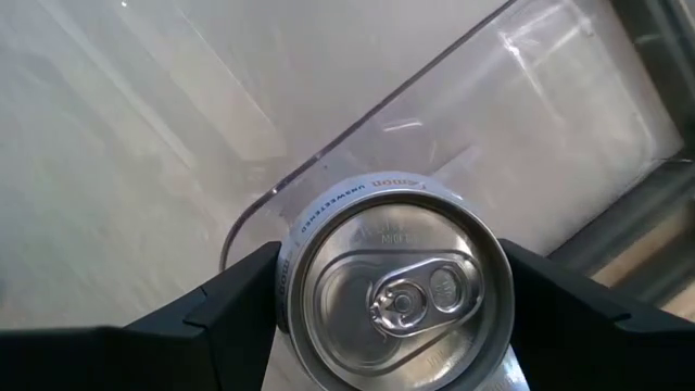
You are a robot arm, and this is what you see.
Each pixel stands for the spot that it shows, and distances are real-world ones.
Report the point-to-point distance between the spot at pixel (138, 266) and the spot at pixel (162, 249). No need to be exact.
About 18 mm.
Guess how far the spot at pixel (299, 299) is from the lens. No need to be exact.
About 83 mm.
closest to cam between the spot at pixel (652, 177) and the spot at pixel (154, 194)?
The spot at pixel (154, 194).
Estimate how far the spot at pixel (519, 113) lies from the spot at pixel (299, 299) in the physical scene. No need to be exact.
About 208 mm.
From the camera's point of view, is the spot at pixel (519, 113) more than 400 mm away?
No.
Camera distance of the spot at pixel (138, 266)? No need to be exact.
About 214 mm.
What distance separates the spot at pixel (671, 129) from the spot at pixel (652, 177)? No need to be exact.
About 35 mm.
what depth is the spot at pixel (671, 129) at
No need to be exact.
About 247 mm.
